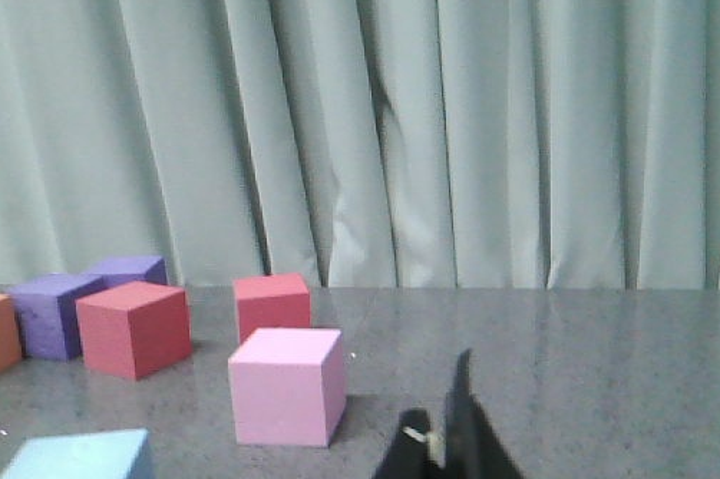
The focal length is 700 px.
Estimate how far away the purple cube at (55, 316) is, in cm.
65.1
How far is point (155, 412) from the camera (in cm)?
53.0
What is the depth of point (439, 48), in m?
0.743
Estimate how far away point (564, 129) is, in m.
0.749
